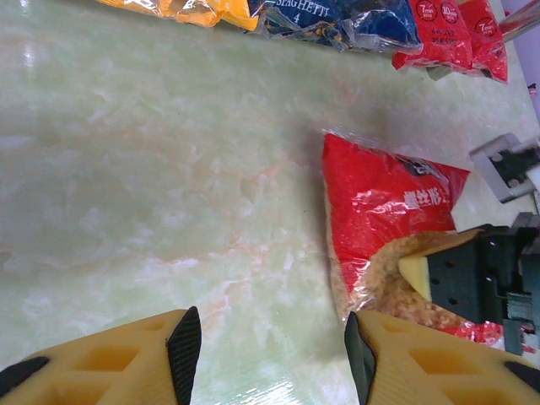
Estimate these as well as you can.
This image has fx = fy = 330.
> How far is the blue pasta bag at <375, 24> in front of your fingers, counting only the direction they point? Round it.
about 20 cm
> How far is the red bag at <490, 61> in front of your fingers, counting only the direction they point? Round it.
about 30 cm
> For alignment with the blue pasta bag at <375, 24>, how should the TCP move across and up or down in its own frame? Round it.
7 cm to the right, 7 cm up
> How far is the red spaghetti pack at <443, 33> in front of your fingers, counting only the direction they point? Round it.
about 25 cm
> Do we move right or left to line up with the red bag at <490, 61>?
right
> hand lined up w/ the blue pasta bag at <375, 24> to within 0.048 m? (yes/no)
no
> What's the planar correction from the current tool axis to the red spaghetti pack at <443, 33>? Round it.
14 cm to the right, 6 cm up
